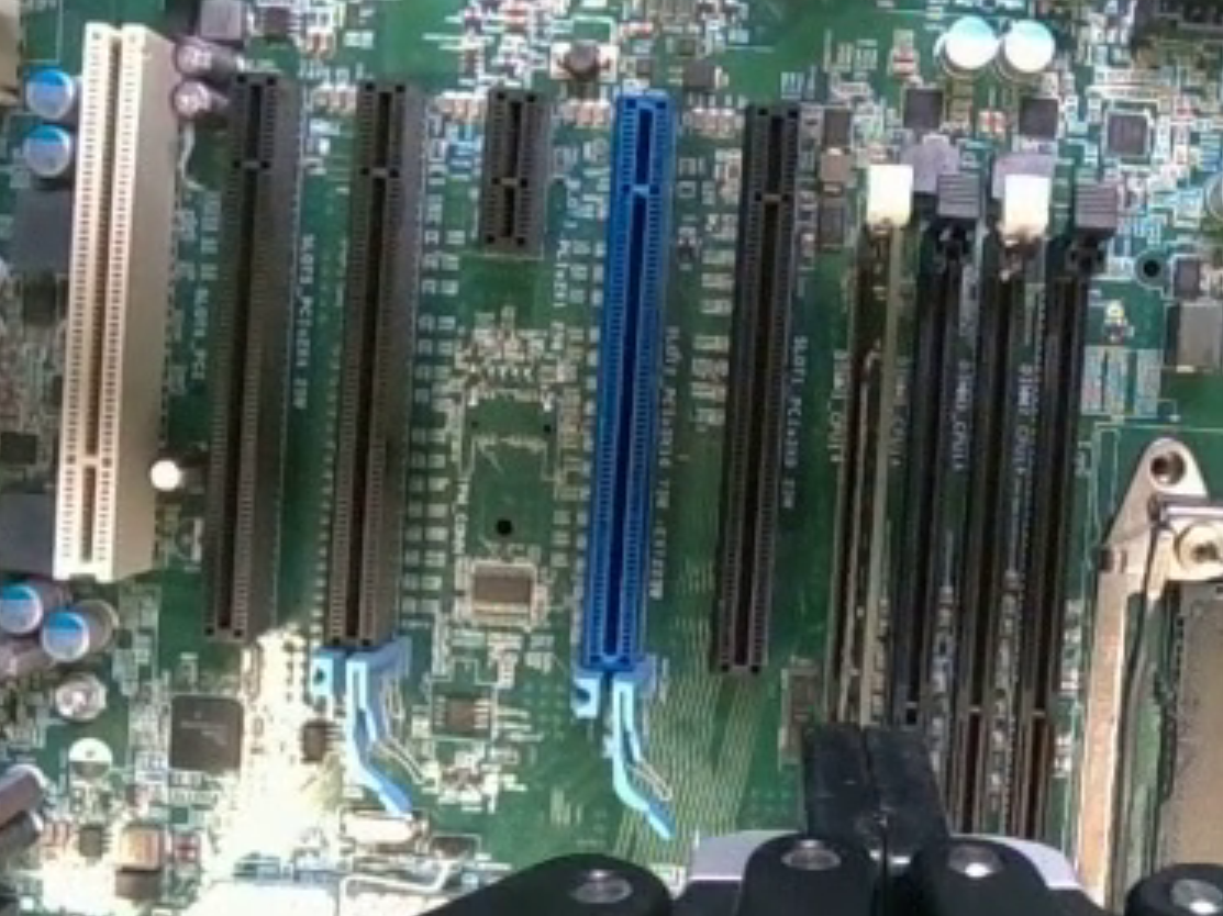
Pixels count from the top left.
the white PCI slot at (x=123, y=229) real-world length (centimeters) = 8.3
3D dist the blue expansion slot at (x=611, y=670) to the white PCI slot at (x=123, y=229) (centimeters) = 10.0
